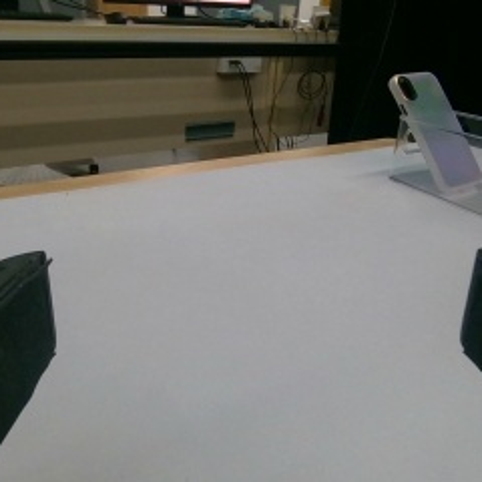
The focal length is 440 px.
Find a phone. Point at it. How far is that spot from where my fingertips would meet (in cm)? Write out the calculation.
Where the fingertips would meet: at (246, 269), depth ≈ 11.4 cm
Phone: at (416, 91), depth ≈ 49.1 cm
Ahead = object depth - fingertip depth = 49.1 - 11.4 = 37.7 cm
Right of the fingertips ≈ 22.5 cm
Down from the fingertips ≈ -17.7 cm
Total distance = √(ahead² + right² + down²) = √(37.7² + 22.5² + (-17.7)²) = 47.3 cm
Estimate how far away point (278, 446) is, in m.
0.188
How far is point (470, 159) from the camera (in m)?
0.464
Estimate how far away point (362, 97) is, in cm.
147.7
